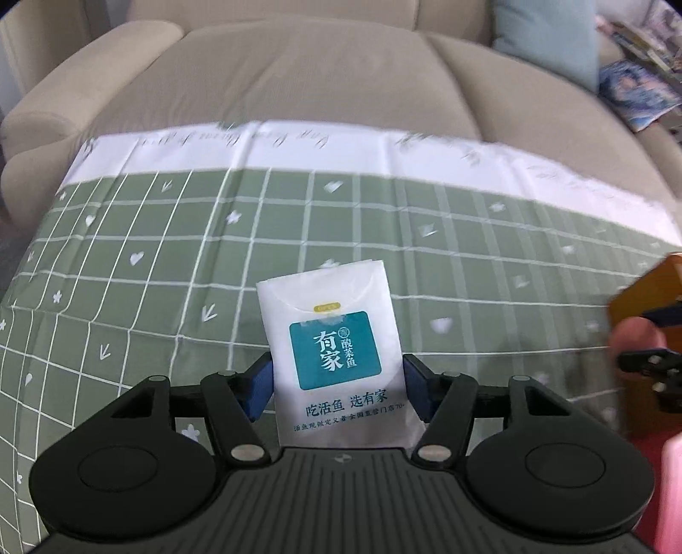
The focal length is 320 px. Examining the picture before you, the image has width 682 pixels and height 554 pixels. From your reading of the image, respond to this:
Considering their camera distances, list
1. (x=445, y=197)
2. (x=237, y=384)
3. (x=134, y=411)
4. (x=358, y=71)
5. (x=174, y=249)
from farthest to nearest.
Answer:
(x=358, y=71)
(x=445, y=197)
(x=174, y=249)
(x=237, y=384)
(x=134, y=411)

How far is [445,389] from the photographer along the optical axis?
0.101m

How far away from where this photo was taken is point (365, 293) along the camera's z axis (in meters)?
0.141

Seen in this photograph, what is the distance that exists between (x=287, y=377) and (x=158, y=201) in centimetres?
26.9

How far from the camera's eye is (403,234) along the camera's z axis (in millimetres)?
291

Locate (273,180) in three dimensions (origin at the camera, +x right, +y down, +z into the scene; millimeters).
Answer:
(-71, -107, 312)

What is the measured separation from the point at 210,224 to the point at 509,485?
0.297 metres

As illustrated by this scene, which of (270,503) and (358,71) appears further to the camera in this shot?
(358,71)

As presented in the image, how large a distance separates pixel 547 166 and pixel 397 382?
45.4 centimetres

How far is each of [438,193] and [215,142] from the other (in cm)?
27.3

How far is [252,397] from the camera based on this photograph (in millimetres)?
103

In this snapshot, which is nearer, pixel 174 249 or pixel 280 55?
pixel 174 249

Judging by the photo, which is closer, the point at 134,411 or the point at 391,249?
the point at 134,411

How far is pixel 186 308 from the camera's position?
0.776 ft

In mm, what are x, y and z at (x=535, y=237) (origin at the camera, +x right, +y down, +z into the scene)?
(217, -52, 309)

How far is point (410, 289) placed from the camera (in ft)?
0.859

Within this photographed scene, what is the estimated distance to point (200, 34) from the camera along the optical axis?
0.597 m

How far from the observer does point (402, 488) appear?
0.049 metres

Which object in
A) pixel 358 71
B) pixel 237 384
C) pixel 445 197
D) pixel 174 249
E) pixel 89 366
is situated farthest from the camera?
pixel 358 71

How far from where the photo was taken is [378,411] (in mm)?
126

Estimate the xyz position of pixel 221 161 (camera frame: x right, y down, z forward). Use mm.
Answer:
(-138, -140, 324)

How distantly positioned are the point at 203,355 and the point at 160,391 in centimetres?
15.4

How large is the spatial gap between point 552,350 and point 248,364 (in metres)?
0.264
